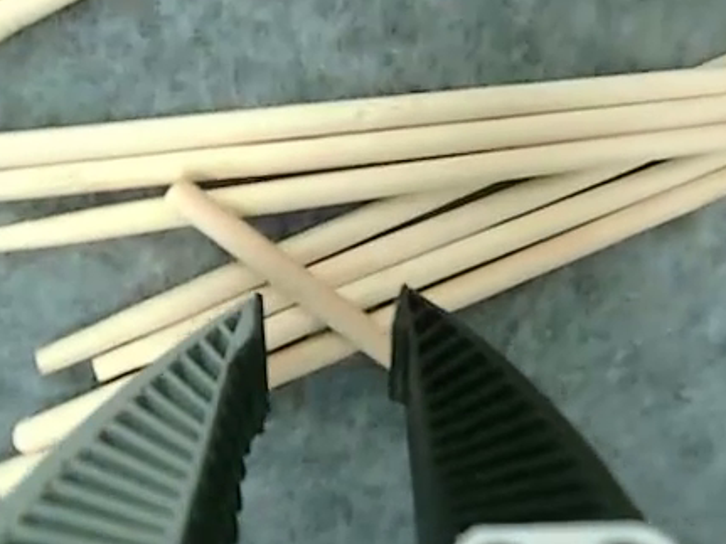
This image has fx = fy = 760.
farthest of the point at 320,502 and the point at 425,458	the point at 320,502
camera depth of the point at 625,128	5.6 inches
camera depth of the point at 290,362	5.3 inches
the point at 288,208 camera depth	5.2 inches
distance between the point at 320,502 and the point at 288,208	2.2 inches
